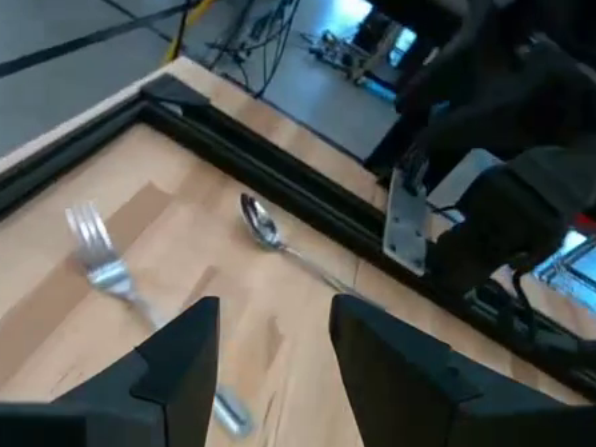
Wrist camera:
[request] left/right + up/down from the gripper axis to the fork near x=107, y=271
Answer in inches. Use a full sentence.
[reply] In the end effector's frame, pointing the fingers straight at the fork near x=107, y=271 calls for a shift of 4.1 inches left and 2.7 inches down.
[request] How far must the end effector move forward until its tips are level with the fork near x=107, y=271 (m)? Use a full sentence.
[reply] Only counting the approach direction, the fork near x=107, y=271 is forward of the fingertip plane by 0.185 meters.
